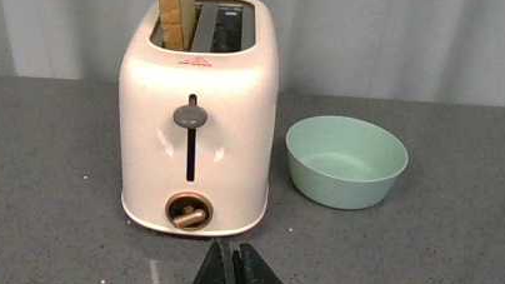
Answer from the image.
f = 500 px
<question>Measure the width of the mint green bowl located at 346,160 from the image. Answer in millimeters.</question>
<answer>Just about 114 millimeters.</answer>
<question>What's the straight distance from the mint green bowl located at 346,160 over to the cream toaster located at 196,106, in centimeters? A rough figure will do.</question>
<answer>Straight line: 27 centimeters.</answer>
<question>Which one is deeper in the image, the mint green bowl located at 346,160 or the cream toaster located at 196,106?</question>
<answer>I think the mint green bowl.</answer>
